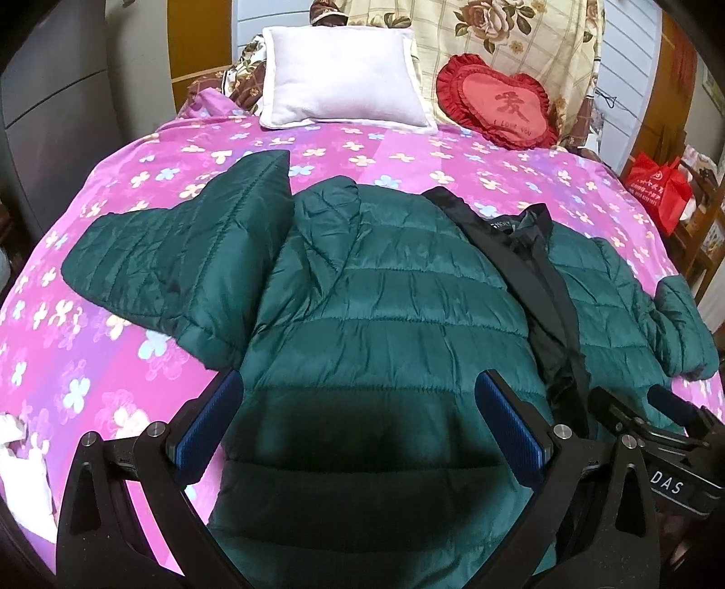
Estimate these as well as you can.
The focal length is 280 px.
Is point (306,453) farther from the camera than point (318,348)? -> No
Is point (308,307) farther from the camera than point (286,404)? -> Yes
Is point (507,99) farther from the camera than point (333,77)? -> Yes
